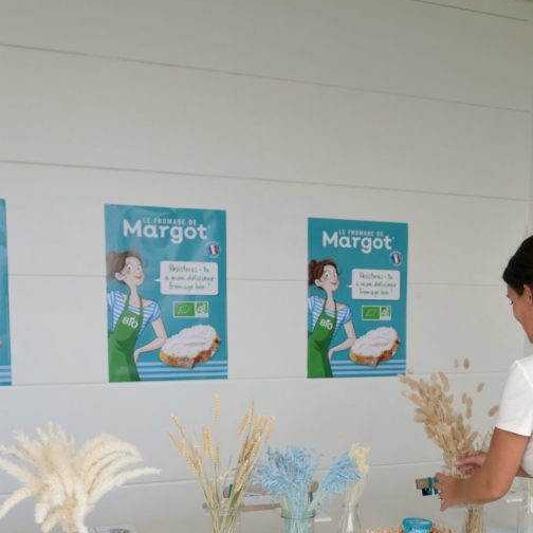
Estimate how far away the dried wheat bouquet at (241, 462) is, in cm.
239.5
